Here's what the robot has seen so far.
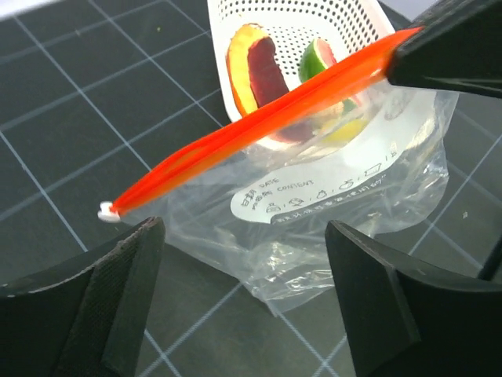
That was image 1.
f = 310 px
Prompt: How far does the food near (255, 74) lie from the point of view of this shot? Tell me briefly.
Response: Depth: 41.3 centimeters.

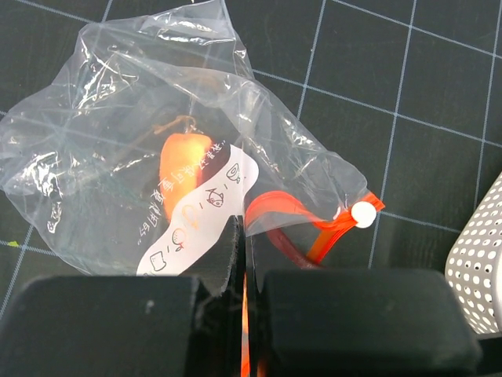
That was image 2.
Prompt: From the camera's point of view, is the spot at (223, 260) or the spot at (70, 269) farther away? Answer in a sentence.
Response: The spot at (70, 269) is farther.

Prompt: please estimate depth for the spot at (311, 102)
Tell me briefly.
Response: Estimated at 31.5 centimeters.

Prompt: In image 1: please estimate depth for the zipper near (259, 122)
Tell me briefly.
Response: Roughly 13.4 centimeters from the viewpoint.

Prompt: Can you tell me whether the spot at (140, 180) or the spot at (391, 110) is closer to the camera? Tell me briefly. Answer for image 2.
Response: Going with the spot at (140, 180).

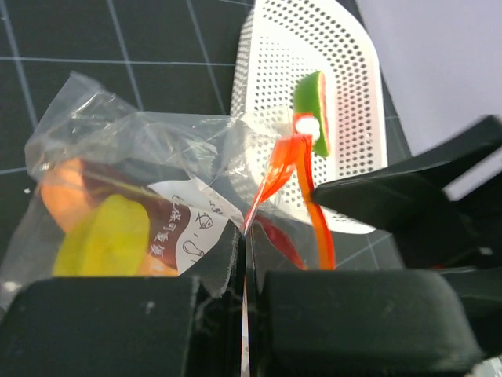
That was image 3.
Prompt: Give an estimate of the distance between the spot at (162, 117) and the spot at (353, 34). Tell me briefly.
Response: Straight line: 35.3 centimeters.

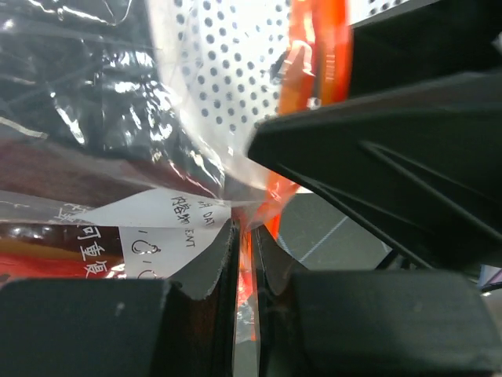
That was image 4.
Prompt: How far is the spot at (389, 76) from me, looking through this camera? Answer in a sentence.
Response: The spot at (389, 76) sits about 13.5 centimeters away.

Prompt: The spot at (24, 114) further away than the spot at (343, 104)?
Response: Yes.

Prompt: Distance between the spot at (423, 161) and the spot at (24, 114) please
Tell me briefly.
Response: About 20.6 centimeters.

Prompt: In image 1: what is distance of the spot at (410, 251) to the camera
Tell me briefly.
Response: Roughly 35.3 centimeters from the viewpoint.

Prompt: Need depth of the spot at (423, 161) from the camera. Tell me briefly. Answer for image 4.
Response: Close to 8.7 centimeters.

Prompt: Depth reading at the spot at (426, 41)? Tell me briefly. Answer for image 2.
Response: 34.5 centimeters from the camera.

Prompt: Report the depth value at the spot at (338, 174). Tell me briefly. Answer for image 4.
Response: 9.9 centimeters or so.

